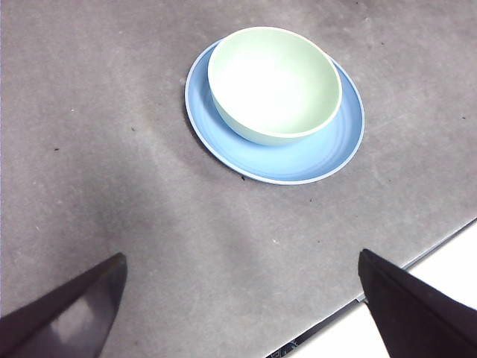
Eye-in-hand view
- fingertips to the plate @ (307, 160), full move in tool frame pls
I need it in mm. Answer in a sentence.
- Move the gripper 67 mm right, 38 mm down and 244 mm forward.
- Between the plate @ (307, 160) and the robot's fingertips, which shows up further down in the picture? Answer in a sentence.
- The robot's fingertips are further down in the picture.
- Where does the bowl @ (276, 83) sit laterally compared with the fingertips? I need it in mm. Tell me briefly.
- About 37 mm right, I think.
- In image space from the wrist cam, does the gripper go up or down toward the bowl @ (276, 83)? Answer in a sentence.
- That's a move up.
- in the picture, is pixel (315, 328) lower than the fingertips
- Yes.
